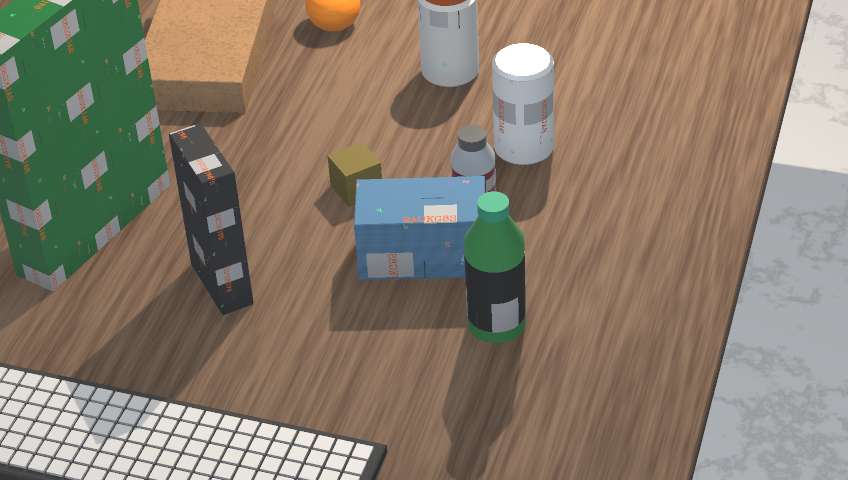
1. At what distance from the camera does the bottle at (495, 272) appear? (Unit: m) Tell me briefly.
The range from the camera to the bottle at (495, 272) is 1.80 meters.
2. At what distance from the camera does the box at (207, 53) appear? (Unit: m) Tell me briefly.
The range from the camera to the box at (207, 53) is 2.17 meters.
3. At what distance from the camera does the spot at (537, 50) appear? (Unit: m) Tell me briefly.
The range from the camera to the spot at (537, 50) is 2.02 meters.
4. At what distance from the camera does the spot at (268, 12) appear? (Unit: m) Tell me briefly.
The range from the camera to the spot at (268, 12) is 2.27 meters.
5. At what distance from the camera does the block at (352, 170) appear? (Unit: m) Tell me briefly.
The range from the camera to the block at (352, 170) is 2.01 meters.
